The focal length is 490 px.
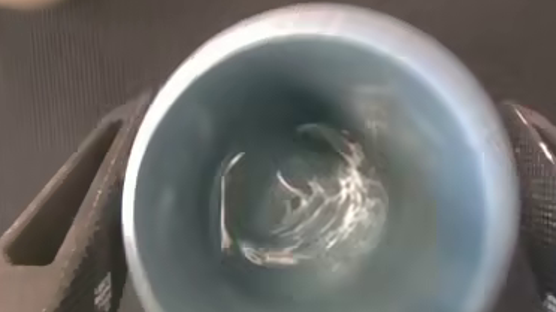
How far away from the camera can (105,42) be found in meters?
0.20

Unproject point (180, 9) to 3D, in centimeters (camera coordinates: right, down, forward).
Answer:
(-4.0, -6.0, 19.7)

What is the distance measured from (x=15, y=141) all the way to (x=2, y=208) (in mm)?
27

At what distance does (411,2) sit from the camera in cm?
19.6

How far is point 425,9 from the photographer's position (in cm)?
19.6

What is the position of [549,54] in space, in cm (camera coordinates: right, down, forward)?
(11.3, -4.2, 19.6)

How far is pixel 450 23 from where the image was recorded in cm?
19.6

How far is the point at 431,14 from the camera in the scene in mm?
196

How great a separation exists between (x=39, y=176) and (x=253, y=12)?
10.7 centimetres

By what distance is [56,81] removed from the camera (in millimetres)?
196

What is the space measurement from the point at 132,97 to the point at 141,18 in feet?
0.11

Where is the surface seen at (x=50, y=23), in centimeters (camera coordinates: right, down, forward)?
(-9.3, -5.4, 19.8)

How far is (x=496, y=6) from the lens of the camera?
19.7 cm

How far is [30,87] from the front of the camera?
196 millimetres

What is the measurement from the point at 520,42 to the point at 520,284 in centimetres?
9.8

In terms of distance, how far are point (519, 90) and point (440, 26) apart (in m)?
0.04

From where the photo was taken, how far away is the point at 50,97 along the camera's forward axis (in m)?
0.20
